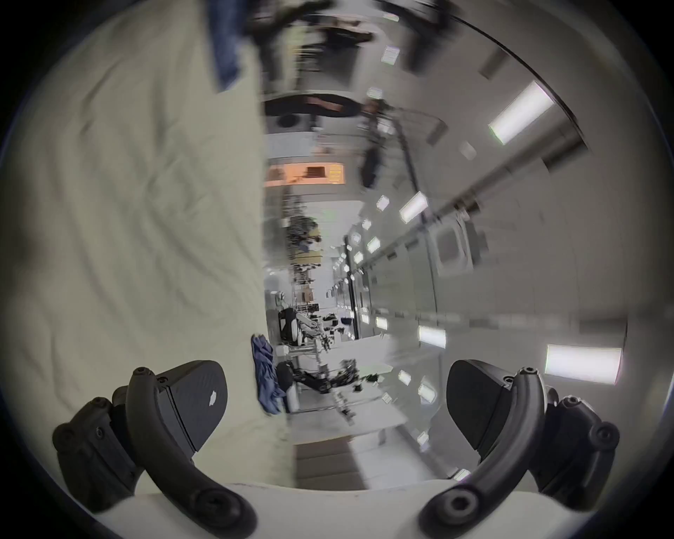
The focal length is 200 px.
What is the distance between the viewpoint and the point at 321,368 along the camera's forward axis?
3560 millimetres

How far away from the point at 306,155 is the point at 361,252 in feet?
16.129

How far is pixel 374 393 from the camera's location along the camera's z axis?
11.004 ft

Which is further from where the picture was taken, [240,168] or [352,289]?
[352,289]

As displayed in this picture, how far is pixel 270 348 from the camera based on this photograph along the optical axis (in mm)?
808

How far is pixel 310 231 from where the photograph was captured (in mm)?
7072

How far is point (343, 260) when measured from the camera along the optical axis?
23.908 ft

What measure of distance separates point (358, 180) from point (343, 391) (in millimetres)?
7332

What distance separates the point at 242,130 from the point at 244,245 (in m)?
0.454

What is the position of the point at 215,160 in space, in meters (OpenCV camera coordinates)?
(-0.318, -0.288, 0.411)

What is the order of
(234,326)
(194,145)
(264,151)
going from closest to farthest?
(194,145)
(234,326)
(264,151)

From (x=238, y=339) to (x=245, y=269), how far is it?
280 mm

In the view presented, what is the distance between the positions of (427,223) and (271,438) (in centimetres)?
516.2

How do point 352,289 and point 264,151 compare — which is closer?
point 264,151

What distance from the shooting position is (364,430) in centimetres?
220.2

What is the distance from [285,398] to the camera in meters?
2.174

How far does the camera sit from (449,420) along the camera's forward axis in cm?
105.8

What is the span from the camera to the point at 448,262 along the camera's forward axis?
3.438m

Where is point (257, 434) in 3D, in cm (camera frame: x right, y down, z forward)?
(-25.7, 53.6, 47.2)

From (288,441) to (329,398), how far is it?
10.149ft

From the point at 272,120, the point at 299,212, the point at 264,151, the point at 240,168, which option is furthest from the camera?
the point at 299,212

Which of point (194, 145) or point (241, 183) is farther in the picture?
point (241, 183)

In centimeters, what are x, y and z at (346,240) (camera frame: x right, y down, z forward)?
(36.6, -108.4, 731.6)
